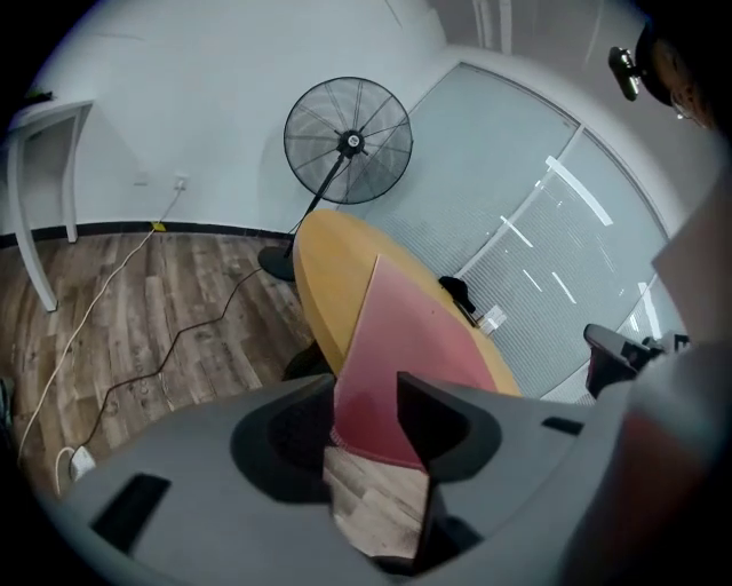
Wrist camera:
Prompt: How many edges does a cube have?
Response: Twelve

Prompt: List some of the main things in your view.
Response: Fan, table, pink cloth-like piece, cables, glass panels, person

Prompt: depth of the spot at <299, 199> relative to the spot at <315, 322>, how much more
Response: The gap is 106.9 centimeters.

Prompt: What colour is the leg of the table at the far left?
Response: White

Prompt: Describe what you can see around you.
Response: I'm in a room with white walls and a wood-look floor, where a tabletop with a yellowish surface has a pink cloth-like piece draped over it. Behind it are a black fan on a stand and large glass panels, and cables run across the floor to the left. My dark gripper jaws are in the foreground, and part of a person is visible at the right.

